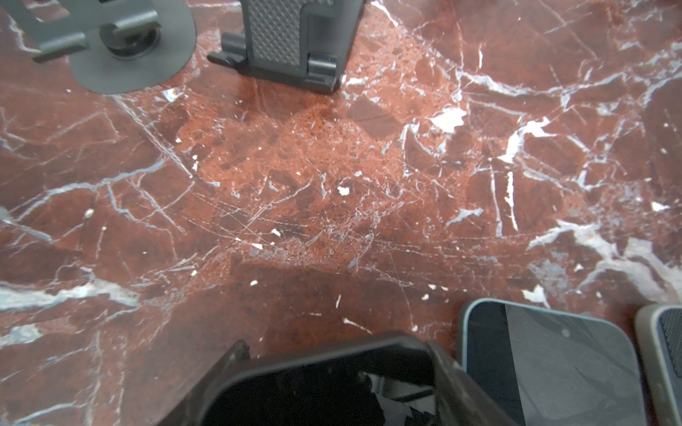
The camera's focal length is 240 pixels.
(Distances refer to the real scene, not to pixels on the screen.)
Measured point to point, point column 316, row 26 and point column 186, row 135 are 3.7 inches apart.
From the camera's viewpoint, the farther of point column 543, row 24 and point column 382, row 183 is point column 543, row 24.
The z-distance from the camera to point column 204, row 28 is 6.5 inches.
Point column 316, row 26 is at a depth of 4.8 inches.
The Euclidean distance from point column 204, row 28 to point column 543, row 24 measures 9.3 inches.
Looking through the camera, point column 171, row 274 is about 4.8 inches away.
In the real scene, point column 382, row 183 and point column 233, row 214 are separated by 3.3 inches, point to point.
